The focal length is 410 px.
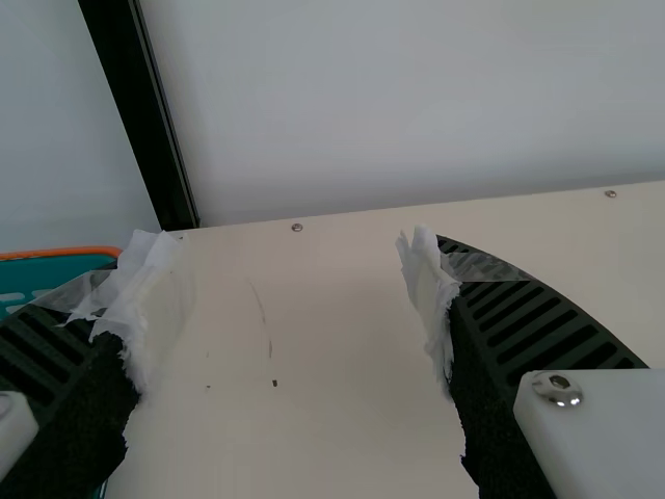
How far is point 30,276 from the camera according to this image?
0.405m

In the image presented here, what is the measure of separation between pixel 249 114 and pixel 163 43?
11.1 centimetres

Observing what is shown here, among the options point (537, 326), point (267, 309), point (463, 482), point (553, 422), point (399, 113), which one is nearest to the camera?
point (553, 422)

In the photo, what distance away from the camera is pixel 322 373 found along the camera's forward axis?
1.186 ft

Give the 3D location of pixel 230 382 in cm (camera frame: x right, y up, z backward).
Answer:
(-9.0, -12.2, -35.4)

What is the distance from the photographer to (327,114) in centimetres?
47.9

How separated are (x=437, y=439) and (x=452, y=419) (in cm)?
2.1

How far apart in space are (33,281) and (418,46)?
0.475m

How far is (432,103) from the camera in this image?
1.598ft

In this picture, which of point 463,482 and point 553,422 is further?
point 463,482

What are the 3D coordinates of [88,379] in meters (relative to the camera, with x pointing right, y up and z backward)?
(-0.048, -0.027, -0.079)

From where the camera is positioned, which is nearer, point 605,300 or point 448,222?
point 605,300

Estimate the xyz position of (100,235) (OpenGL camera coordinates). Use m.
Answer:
(-0.311, 0.010, -0.539)

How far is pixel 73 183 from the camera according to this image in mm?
488

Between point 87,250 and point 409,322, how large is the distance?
1.079ft

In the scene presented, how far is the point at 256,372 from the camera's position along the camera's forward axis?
36.1cm

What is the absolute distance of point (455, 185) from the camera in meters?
0.569

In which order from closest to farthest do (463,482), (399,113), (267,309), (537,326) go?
(537,326), (463,482), (267,309), (399,113)

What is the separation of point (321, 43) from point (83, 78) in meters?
0.249

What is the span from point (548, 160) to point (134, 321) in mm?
599

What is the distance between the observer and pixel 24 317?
9.0cm

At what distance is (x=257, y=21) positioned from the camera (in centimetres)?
40.3

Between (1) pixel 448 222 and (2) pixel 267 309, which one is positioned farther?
(1) pixel 448 222
